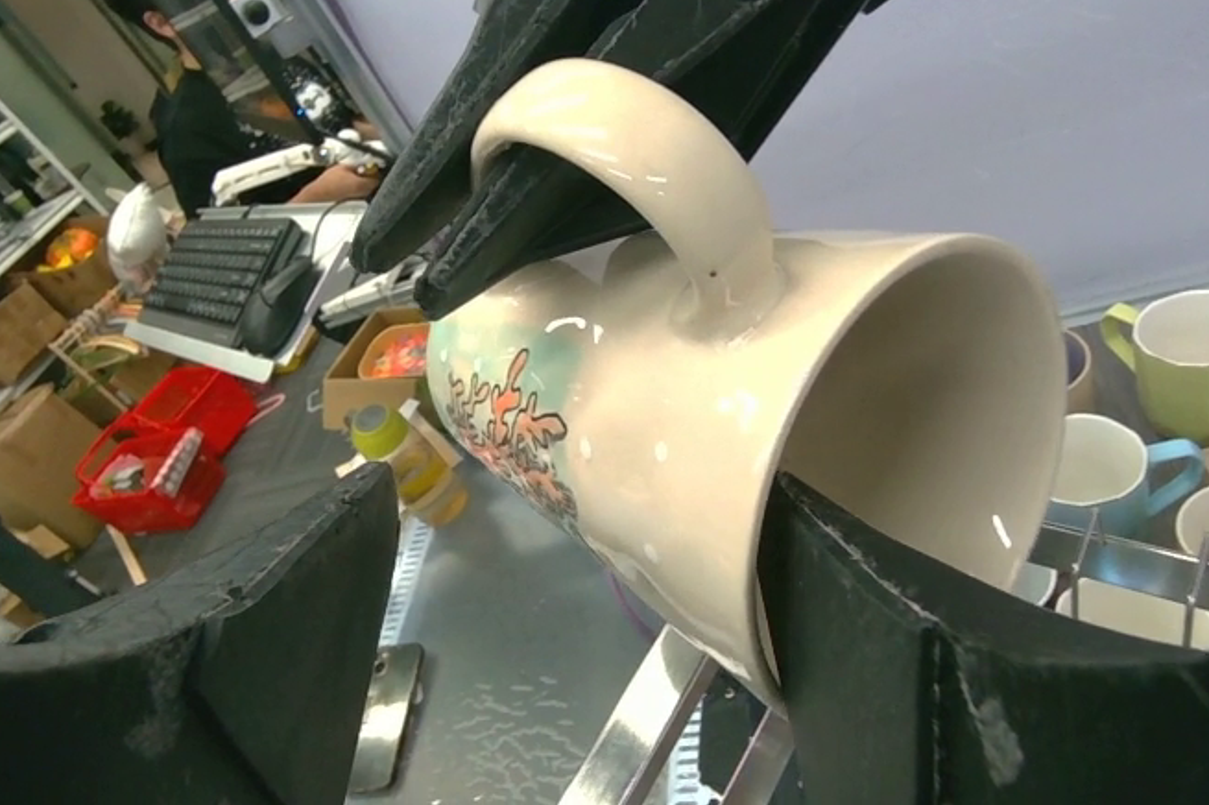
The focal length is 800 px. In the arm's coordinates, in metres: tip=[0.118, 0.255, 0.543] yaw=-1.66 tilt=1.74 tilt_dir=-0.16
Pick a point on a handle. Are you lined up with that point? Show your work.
Handle: at (580, 109)
Where the gripper would land, going straight down: (578, 481)
Offset right in the image ≈ 0.026 m
Offset up in the image ≈ 0.010 m
Image right, in the arm's axes = (cos(yaw), sin(yaw)) = (cos(-1.66), sin(-1.66)) = (-0.089, -0.996)
Image up, in the arm's axes = (-sin(yaw), cos(yaw)) = (0.996, -0.089)
Move = offset right · image right + offset up · image up = 0.026 · (-0.089, -0.996) + 0.010 · (0.996, -0.089) = (0.008, -0.027) m
Goal = tip + move = (0.118, 0.255) + (0.008, -0.027) = (0.126, 0.228) m
Length of the move = √(0.008² + (-0.027)²) = 0.028 m
Lined up (within 0.02 m)? 0.028 ≥ 0.02, so no
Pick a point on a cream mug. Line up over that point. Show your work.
Cream mug: at (706, 357)
Where the gripper would land, going straight down: (578, 481)
Offset right in the image ≈ 0.031 m
Offset up in the image ≈ -0.002 m
Image right, in the arm's axes = (cos(yaw), sin(yaw)) = (cos(-1.66), sin(-1.66)) = (-0.089, -0.996)
Image up, in the arm's axes = (-sin(yaw), cos(yaw)) = (0.996, -0.089)
Move = offset right · image right + offset up · image up = 0.031 · (-0.089, -0.996) + (-0.002) · (0.996, -0.089) = (-0.005, -0.031) m
Goal = tip + move = (0.118, 0.255) + (-0.005, -0.031) = (0.113, 0.224) m
Length of the move = √((-0.005)² + (-0.031)²) = 0.031 m
Lined up before moving (within 0.02 m)? 0.031 ≥ 0.02, so no
